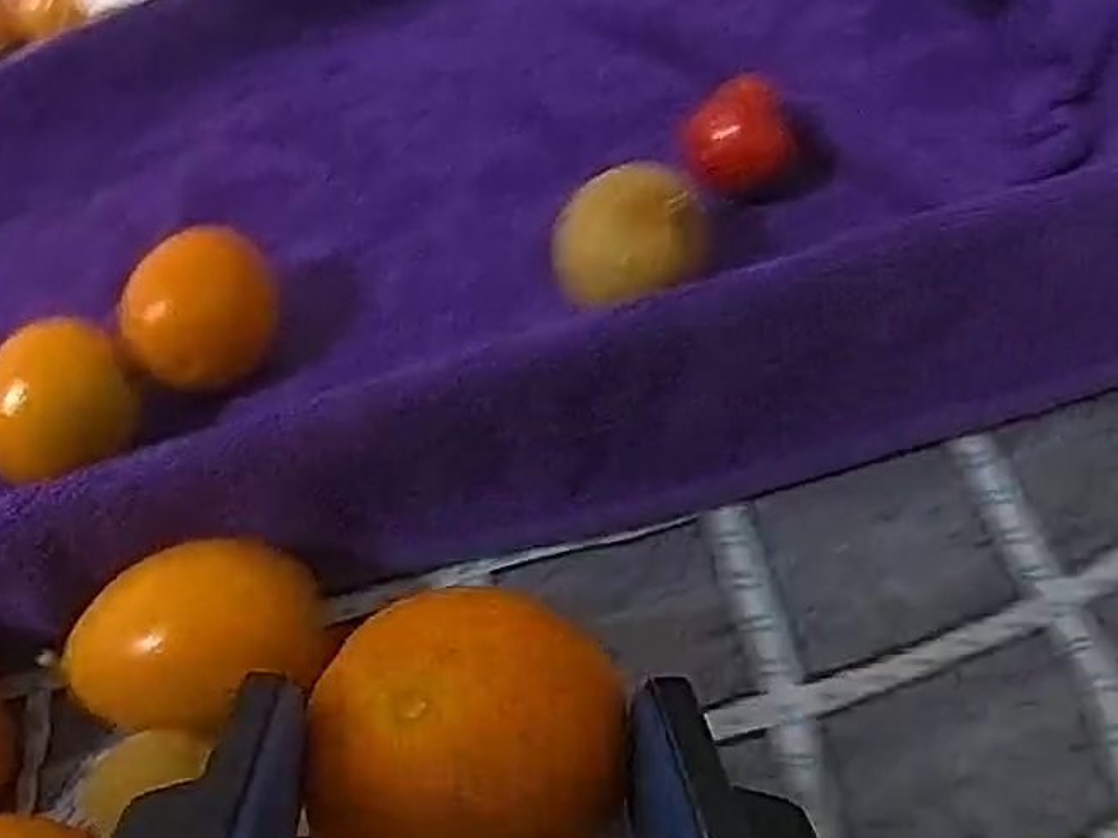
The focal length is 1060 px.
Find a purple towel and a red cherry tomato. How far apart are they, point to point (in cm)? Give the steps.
Purple towel: pixel (448, 77), depth ~ 26.7 cm
Red cherry tomato: pixel (739, 137), depth ~ 19.0 cm
Offset in the image plane ~ 6.8 cm
Depth offset = 26.7 - 19.0 = 7.7 cm
Straight-line distance = sqrt(offset in the image plane**2 + depth offset**2) = sqrt(6.8**2 + 7.7**2) = 10.3 cm
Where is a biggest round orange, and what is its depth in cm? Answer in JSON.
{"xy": [465, 754], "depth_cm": 9.7}
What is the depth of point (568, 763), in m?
0.100
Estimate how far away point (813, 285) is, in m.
0.142
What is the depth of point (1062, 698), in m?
0.124
